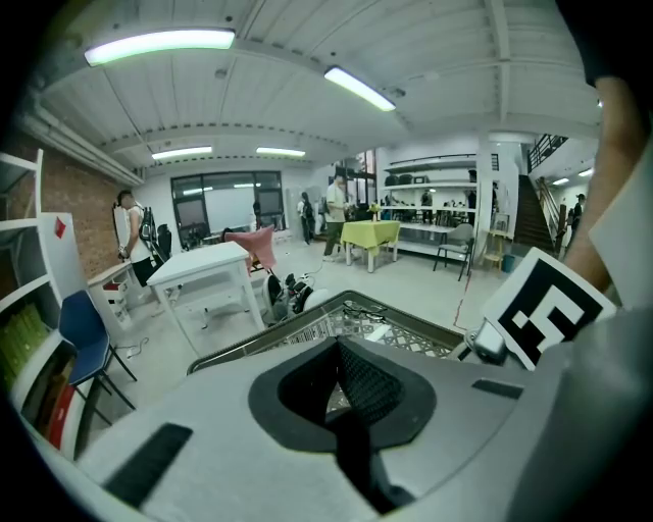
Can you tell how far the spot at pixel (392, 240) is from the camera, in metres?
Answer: 2.532 metres
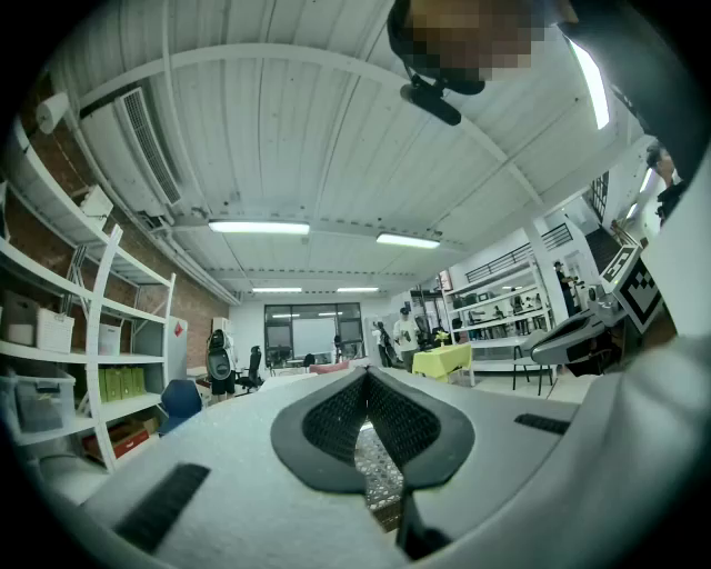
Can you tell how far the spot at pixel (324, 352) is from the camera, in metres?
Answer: 4.906 metres
